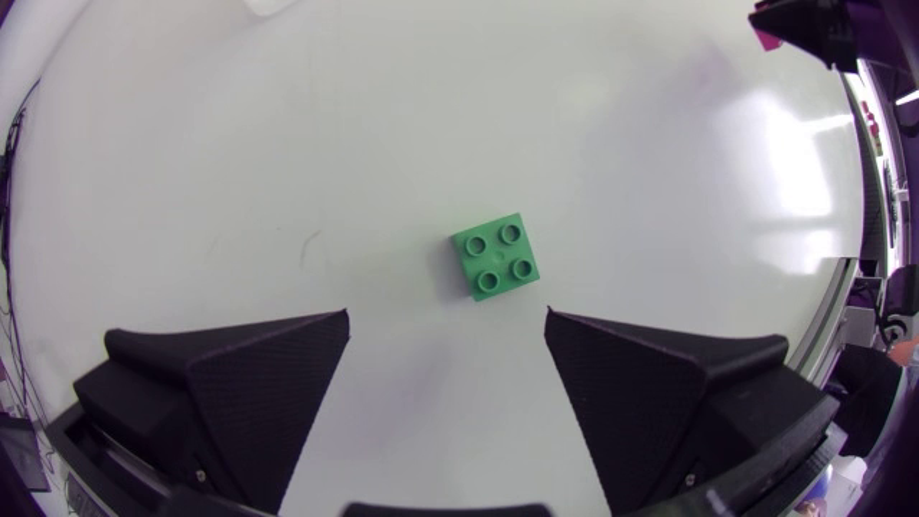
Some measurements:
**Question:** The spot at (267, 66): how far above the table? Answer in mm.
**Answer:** 0

